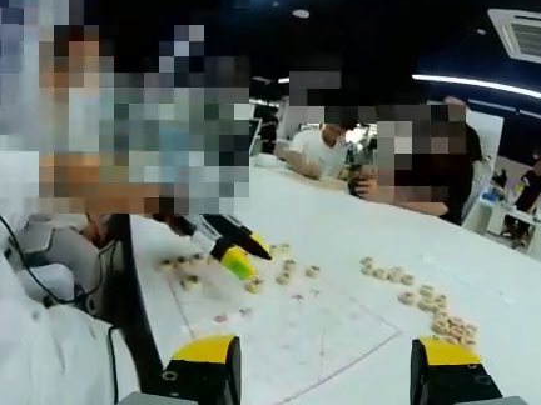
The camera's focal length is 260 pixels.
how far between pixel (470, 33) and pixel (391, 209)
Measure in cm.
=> 267.6
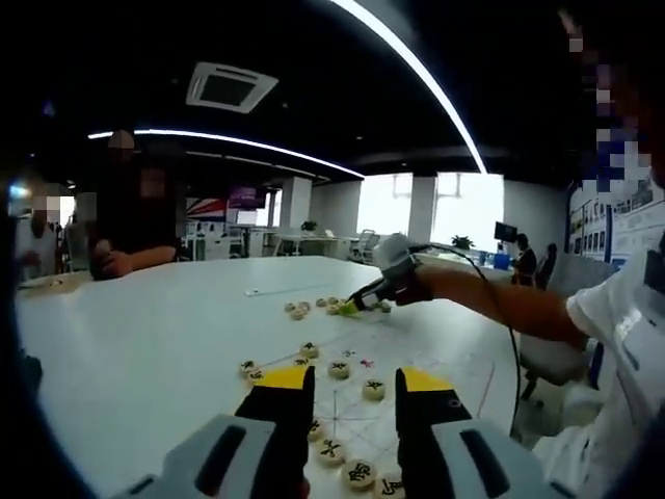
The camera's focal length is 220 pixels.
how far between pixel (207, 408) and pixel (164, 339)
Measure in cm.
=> 17.6
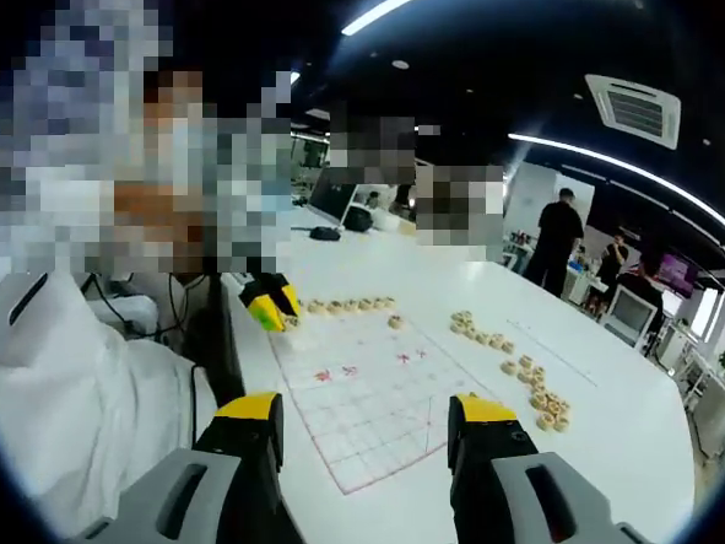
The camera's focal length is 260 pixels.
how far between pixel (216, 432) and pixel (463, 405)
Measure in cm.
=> 9.7
